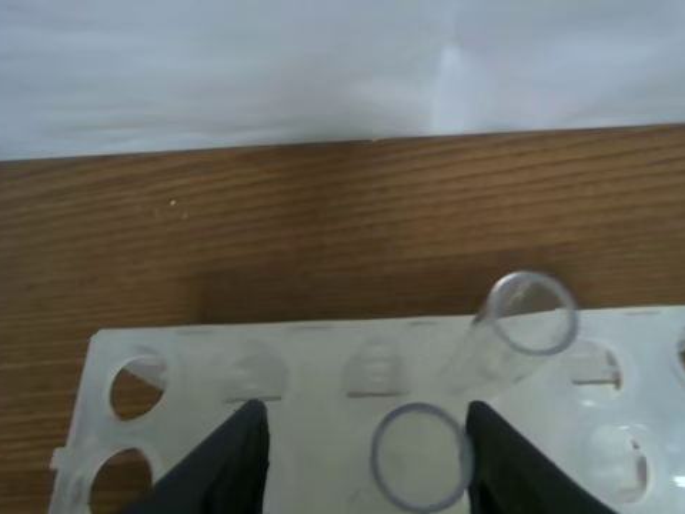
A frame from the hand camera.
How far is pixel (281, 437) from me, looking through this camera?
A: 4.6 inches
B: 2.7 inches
A
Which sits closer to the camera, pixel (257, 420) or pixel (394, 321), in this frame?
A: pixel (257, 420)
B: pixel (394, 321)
A
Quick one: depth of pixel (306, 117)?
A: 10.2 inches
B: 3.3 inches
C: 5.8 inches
A
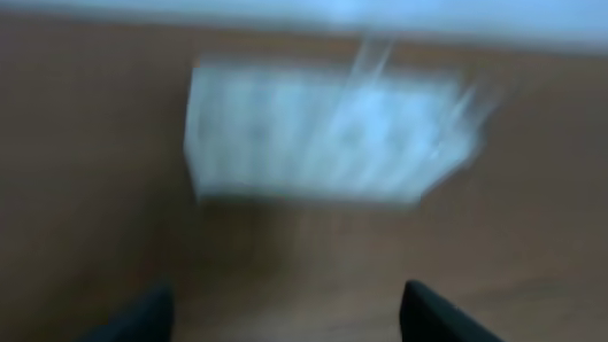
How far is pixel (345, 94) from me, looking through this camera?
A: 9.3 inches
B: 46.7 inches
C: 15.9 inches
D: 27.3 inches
A
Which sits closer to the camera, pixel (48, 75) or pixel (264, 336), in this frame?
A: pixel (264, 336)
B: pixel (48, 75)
A
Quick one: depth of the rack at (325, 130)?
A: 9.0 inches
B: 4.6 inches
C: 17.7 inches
A
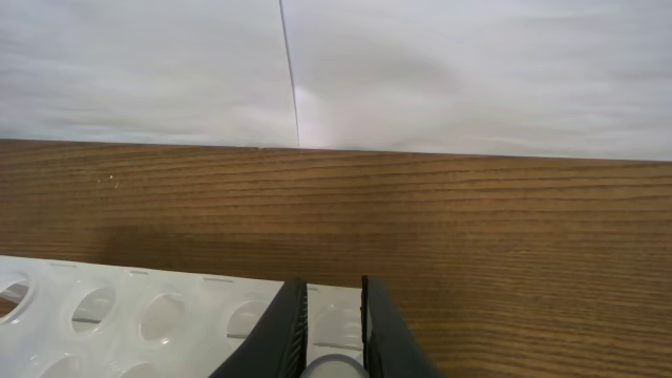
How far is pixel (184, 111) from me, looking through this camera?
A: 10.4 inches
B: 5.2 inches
A
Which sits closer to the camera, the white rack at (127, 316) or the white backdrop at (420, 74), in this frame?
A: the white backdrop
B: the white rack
B
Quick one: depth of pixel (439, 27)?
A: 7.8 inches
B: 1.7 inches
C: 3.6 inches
A
